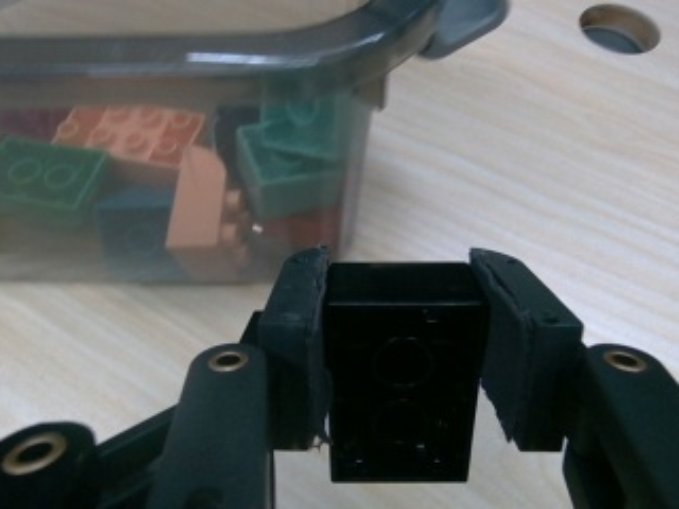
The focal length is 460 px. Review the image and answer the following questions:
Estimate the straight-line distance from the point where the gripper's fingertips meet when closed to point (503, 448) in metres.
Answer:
0.100

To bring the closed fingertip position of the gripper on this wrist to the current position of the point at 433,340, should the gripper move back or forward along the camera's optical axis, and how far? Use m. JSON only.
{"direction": "back", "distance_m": 0.028}

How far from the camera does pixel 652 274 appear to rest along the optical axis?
20.1cm

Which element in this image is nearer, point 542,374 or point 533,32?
point 542,374

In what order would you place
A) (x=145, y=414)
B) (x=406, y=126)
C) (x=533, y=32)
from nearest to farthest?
1. (x=145, y=414)
2. (x=406, y=126)
3. (x=533, y=32)

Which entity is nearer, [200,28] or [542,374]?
[542,374]

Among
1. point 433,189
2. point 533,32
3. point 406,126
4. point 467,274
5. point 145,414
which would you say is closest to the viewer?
point 467,274

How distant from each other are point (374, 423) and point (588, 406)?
0.040 meters

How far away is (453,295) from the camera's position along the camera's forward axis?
8.5 cm

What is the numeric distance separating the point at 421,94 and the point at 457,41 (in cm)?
15.1

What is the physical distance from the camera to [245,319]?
0.197 m

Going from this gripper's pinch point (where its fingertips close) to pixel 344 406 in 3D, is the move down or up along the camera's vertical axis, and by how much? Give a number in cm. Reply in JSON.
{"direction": "down", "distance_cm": 2.2}

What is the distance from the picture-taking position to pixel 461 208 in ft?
0.725

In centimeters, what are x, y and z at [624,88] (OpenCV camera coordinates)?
(16.5, -9.6, 25.7)

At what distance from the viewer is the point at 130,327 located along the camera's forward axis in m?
0.197

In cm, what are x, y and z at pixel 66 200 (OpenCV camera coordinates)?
(-11.2, -2.2, 19.4)

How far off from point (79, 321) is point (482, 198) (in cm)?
19.0

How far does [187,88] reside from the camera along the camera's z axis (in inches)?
3.25

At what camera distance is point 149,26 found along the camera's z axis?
0.958 feet

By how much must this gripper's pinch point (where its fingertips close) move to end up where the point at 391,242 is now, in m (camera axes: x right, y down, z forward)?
(0.010, -0.012, 0.101)

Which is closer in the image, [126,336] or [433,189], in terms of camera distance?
[126,336]

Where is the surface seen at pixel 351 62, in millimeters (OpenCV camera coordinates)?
(2, -35, 83)

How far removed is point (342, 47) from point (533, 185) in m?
0.173

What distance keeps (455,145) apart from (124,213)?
161 mm

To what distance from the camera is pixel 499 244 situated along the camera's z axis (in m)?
0.211

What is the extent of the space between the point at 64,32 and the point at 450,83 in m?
0.238

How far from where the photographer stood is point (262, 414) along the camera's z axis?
0.192 ft
